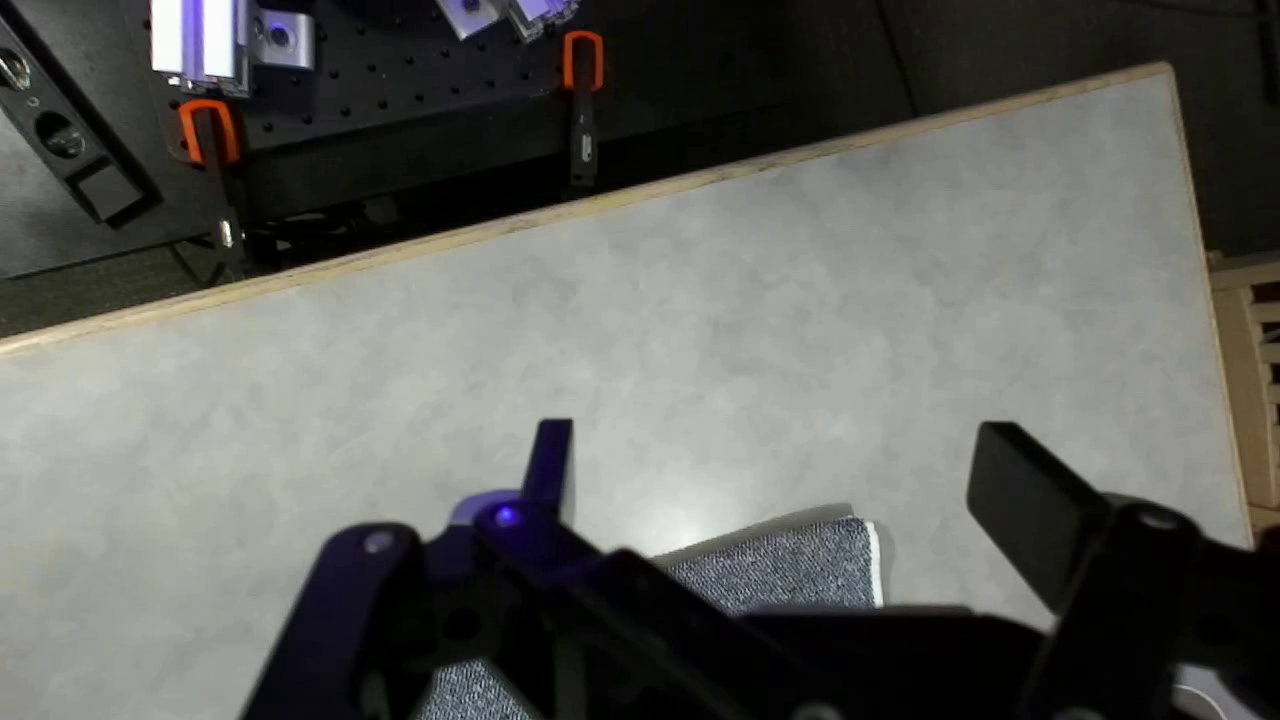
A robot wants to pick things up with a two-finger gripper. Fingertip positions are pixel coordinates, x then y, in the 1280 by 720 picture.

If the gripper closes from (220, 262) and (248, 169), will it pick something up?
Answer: No

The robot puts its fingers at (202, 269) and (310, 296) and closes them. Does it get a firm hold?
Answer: No

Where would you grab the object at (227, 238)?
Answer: [[196, 188], [257, 184]]

